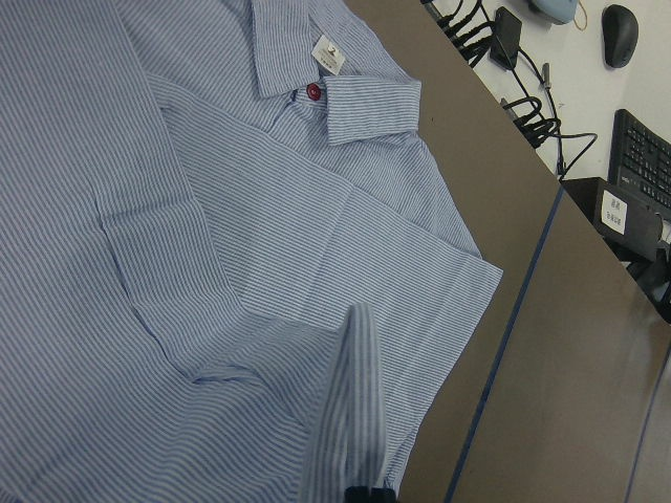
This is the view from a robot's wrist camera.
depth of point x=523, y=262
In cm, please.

54.1

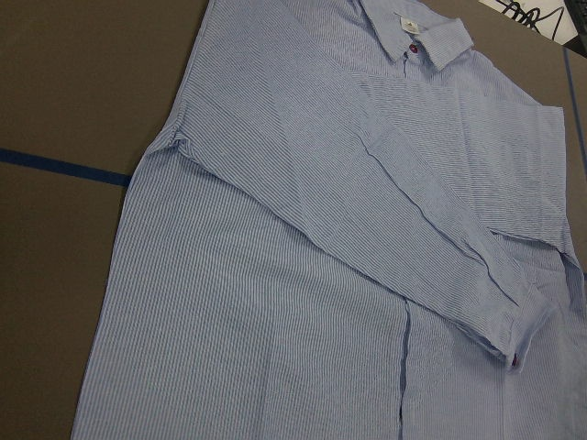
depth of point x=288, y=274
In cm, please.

37.2

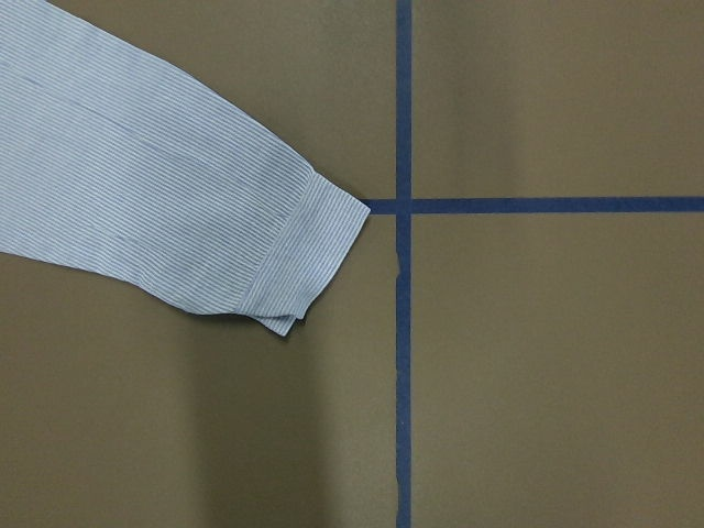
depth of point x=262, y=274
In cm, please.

33.0

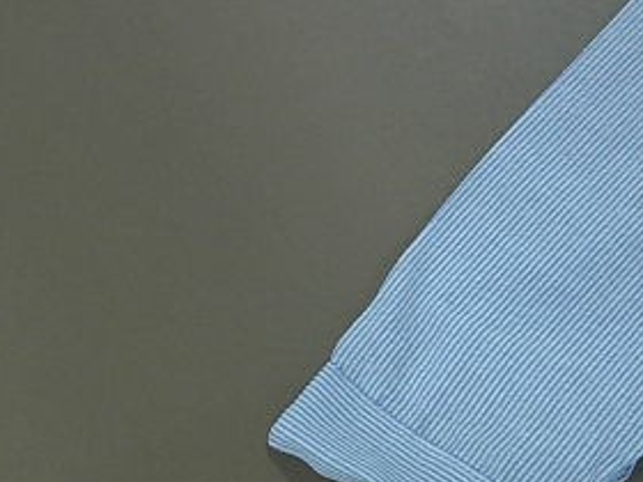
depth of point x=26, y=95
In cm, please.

47.5

